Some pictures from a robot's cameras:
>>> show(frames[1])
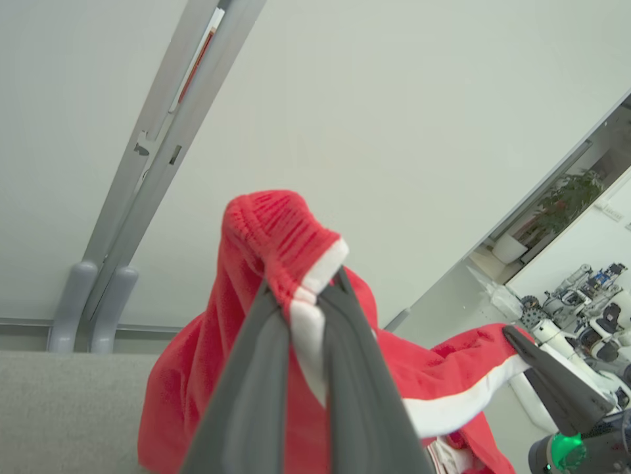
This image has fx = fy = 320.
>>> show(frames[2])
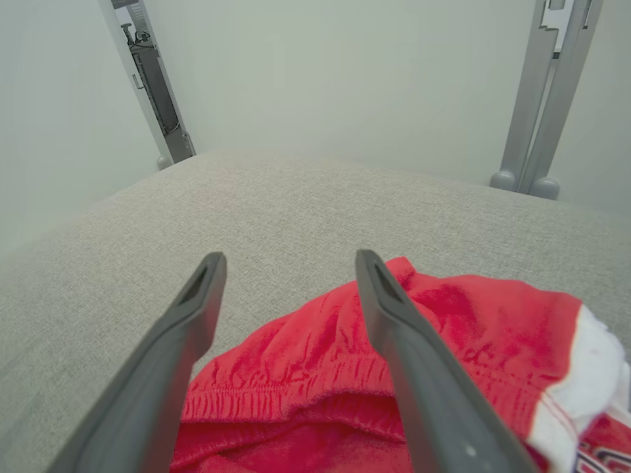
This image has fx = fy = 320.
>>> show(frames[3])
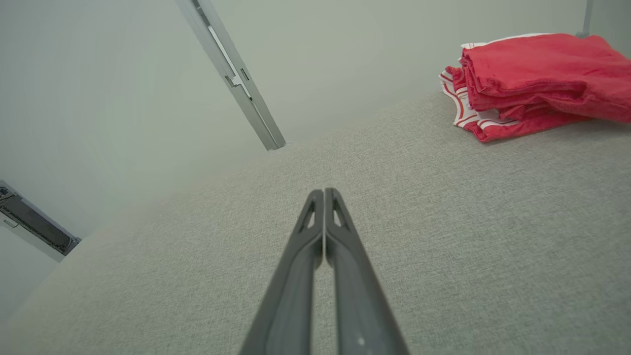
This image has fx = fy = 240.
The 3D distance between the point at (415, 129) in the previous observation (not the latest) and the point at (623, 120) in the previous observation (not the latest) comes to 30.4 centimeters.
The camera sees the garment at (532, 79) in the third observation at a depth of 22.2 centimeters.
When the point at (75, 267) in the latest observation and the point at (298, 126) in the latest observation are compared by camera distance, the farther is the point at (298, 126) in the latest observation.
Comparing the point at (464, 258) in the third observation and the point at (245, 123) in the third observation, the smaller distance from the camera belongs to the point at (464, 258) in the third observation.
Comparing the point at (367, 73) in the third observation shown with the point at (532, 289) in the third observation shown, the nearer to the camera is the point at (532, 289) in the third observation shown.
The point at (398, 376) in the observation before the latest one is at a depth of 7.6 centimeters.
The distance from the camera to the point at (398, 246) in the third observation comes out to 20.9 centimeters.
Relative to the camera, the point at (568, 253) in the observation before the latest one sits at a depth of 26.9 centimeters.
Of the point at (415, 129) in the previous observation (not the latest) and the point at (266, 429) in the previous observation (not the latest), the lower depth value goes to the point at (266, 429) in the previous observation (not the latest).
